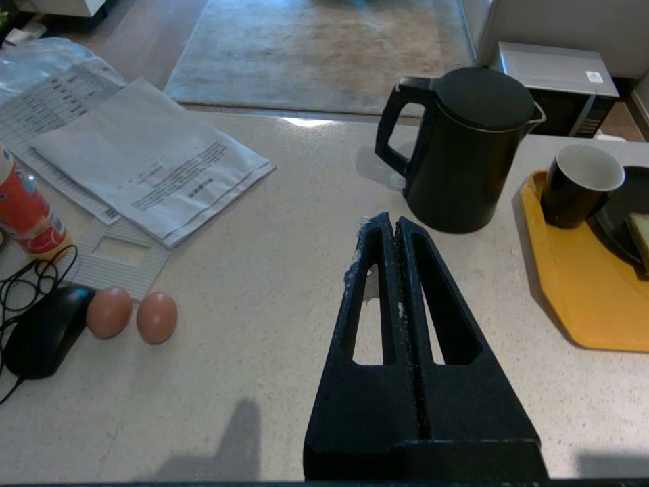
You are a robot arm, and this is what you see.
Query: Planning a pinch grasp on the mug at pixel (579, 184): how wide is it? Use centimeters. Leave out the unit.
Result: 12.0
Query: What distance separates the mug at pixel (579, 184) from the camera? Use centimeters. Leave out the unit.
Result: 57.6
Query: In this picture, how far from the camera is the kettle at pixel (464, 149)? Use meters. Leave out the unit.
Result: 0.525
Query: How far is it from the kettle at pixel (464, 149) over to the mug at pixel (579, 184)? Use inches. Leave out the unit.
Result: 7.0
